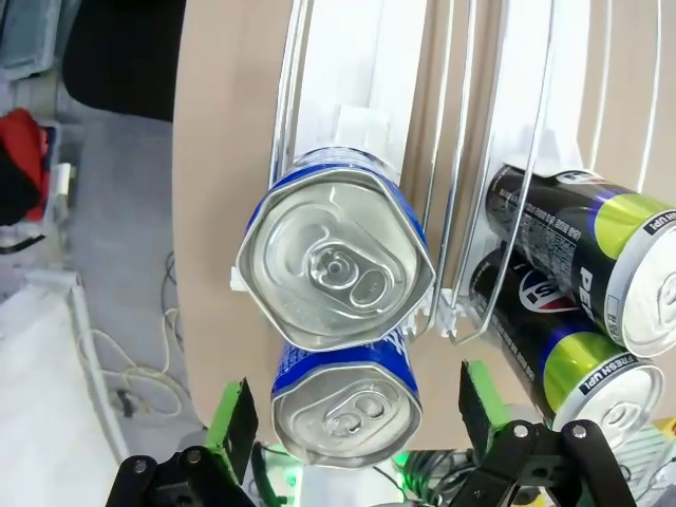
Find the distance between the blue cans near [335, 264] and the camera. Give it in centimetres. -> 10.2 cm
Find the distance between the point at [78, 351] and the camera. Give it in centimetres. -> 130.5 cm
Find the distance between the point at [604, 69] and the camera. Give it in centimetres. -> 20.1 cm
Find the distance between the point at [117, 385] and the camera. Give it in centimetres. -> 139.9 cm
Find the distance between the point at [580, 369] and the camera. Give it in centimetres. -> 12.5 cm
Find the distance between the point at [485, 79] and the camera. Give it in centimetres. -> 20.4 cm
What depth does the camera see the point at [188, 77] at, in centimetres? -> 20.8 cm
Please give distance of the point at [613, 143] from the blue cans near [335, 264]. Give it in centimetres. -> 24.8 cm
